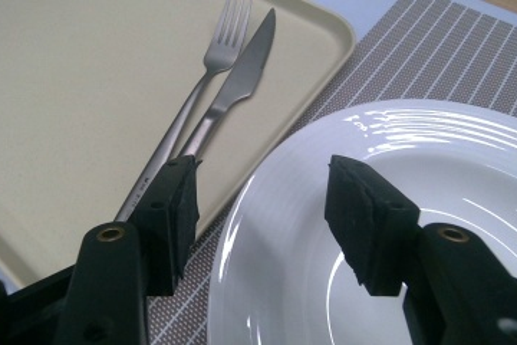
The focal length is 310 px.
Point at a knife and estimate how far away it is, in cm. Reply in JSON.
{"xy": [239, 86], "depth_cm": 21.1}
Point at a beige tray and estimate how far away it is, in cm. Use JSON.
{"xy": [66, 75], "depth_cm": 22.1}
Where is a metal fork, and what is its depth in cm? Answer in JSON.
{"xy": [224, 46], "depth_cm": 23.2}
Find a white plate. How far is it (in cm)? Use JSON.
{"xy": [457, 153], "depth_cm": 16.2}
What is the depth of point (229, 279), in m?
0.12
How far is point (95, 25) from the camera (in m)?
0.25
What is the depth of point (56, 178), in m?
0.18
